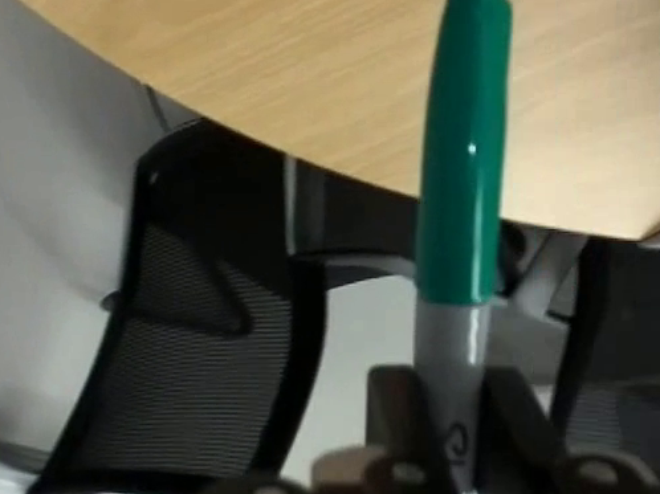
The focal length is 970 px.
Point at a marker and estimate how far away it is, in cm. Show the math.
Pixel: (473, 44)
Opposite edges: (416, 240), (497, 244)
Apparent size = sqrt((497 - 416)^2 + (244 - 240)^2) = 81 px
Actual size ≈ 1.3 cm
Depth = focal length * actual size / apparent size = 970 * 1.3 / 81 = 15.6 cm
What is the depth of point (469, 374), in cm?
15.9
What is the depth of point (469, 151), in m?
0.15
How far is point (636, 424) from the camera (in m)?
1.26
